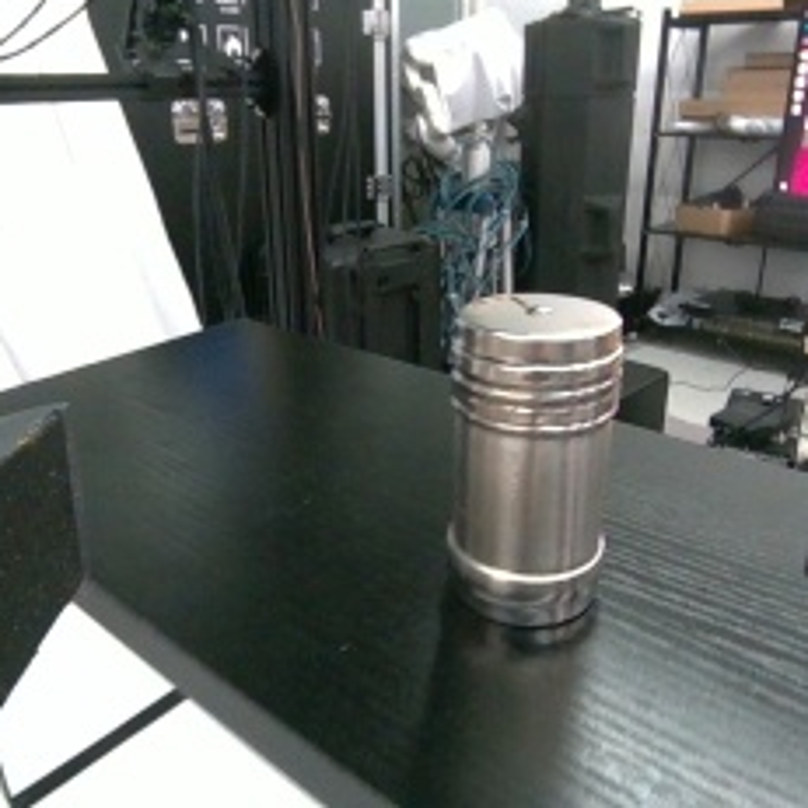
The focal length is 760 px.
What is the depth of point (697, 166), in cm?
304.2
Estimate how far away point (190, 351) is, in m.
0.405
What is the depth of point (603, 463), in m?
0.189
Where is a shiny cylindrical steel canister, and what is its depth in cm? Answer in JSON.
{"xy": [536, 344], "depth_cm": 17.1}
